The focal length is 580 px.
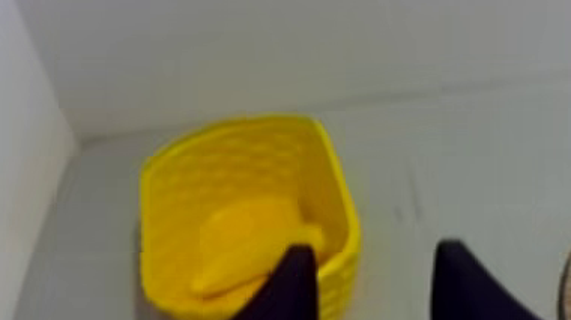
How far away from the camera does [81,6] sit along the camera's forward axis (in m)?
0.692

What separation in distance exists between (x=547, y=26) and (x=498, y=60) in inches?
3.25

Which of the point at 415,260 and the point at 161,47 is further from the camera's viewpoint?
the point at 161,47

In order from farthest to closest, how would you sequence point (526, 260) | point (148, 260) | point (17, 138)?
point (17, 138), point (526, 260), point (148, 260)

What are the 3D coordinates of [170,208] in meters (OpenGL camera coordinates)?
(-0.118, -0.049, -0.589)

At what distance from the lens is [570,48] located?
707mm

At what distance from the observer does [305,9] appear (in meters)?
0.694

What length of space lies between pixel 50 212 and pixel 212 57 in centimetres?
29.2

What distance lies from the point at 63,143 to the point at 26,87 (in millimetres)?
113

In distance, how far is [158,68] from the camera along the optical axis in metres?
0.746

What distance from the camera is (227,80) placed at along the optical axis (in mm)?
754

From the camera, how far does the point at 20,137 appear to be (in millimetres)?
677

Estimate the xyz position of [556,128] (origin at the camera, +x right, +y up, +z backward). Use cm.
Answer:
(33.7, 4.0, -66.9)

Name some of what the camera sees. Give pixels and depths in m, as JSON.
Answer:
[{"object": "banana", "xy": [247, 247], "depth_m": 0.609}, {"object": "yellow basket", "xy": [170, 236], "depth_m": 0.572}]

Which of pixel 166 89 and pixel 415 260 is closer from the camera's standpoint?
pixel 415 260

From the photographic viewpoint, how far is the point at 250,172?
634 millimetres

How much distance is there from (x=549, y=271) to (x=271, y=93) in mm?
416

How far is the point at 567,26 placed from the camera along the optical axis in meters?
0.688
